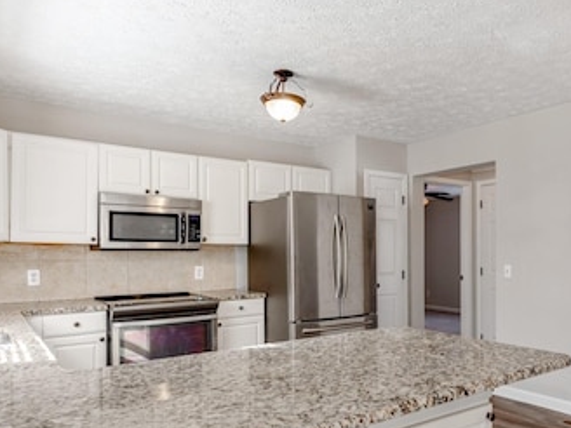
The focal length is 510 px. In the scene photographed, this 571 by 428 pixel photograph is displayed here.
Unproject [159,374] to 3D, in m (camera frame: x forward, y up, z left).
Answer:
(1.55, -0.48, 0.36)

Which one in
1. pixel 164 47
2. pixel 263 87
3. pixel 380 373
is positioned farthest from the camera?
pixel 263 87

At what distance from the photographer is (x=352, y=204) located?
426 centimetres

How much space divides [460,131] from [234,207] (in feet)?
7.06

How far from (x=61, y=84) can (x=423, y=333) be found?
2.86 m

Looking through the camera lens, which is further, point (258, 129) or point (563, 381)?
point (258, 129)

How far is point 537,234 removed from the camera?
3816 mm

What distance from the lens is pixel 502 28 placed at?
248 cm

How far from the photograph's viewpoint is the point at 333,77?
327cm

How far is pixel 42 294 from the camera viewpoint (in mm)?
4059

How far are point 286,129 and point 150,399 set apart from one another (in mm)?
3554

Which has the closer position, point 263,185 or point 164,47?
point 164,47

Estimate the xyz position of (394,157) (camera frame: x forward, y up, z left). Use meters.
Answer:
(5.05, 0.56, -1.11)

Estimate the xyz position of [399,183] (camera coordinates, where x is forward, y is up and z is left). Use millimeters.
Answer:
(5036, 299, -1166)

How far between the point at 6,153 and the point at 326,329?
8.24 feet

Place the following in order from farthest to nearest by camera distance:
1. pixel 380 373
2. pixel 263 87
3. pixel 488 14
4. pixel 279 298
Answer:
pixel 279 298 > pixel 263 87 > pixel 488 14 > pixel 380 373

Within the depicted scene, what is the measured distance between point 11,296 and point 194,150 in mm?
1789

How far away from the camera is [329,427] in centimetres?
107

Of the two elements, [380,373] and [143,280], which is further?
[143,280]

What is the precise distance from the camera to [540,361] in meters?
1.54

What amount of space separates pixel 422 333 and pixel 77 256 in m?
2.97

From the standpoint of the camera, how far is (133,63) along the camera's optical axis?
3.20m

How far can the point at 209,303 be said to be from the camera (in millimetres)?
3975
